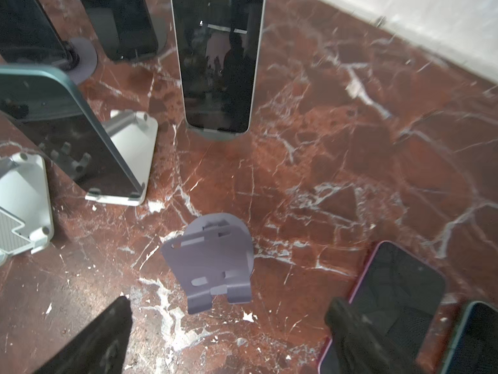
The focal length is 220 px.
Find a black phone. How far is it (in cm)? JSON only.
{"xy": [218, 15], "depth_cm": 16.9}
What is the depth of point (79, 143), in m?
0.183
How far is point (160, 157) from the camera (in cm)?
28.4
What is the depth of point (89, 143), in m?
0.182
